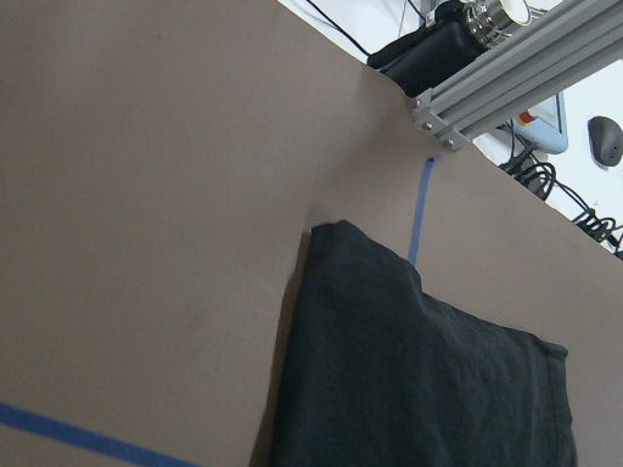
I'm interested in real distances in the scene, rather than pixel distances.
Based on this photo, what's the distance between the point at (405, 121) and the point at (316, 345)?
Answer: 0.264 m
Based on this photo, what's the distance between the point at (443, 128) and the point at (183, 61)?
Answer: 0.268 m
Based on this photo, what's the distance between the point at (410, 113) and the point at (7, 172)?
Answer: 0.378 m
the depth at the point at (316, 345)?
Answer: 0.414 m
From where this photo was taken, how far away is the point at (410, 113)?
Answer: 0.572 m
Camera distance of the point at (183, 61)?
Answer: 0.431 m
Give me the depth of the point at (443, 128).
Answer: 0.567 m
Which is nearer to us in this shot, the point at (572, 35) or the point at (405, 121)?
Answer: the point at (572, 35)
